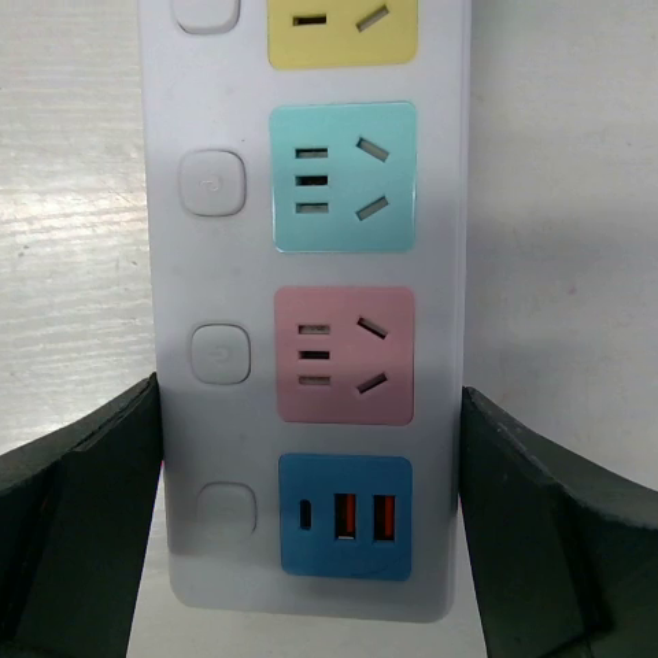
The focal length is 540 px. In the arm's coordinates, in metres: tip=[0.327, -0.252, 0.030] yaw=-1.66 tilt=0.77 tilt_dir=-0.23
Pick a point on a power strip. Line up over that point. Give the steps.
Power strip: at (306, 119)
Going straight down, the gripper lands at: (315, 396)
Error right in the picture ≈ -0.005 m
Error up in the picture ≈ 0.067 m
Picture right, in the arm's axes = (cos(yaw), sin(yaw)) = (cos(-1.66), sin(-1.66)) = (-0.089, -0.996)
Picture up, in the arm's axes = (-sin(yaw), cos(yaw)) = (0.996, -0.089)
Move = error right × picture right + error up × picture up = -0.005 × (-0.089, -0.996) + 0.067 × (0.996, -0.089) = (0.067, -0.001) m
New position = tip + move = (0.327, -0.252) + (0.067, -0.001) = (0.394, -0.253) m
Distance to move = √(0.067² + (-0.001)²) = 0.067 m
Already lined up (within 0.02 m)? 0.067 ≥ 0.02, so no
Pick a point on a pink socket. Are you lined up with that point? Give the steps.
Pink socket: at (346, 339)
Going straight down, the gripper lands at: (315, 396)
Error right in the picture ≈ 0.004 m
Error up in the picture ≈ 0.019 m
Picture right, in the arm's axes = (cos(yaw), sin(yaw)) = (cos(-1.66), sin(-1.66)) = (-0.089, -0.996)
Picture up, in the arm's axes = (-sin(yaw), cos(yaw)) = (0.996, -0.089)
Move = error right × picture right + error up × picture up = 0.004 × (-0.089, -0.996) + 0.019 × (0.996, -0.089) = (0.019, -0.006) m
New position = tip + move = (0.327, -0.252) + (0.019, -0.006) = (0.346, -0.258) m
Distance to move = √(0.019² + (-0.006)²) = 0.01992 m
Lined up (within 0.02 m)? 0.01992 < 0.02, so yes
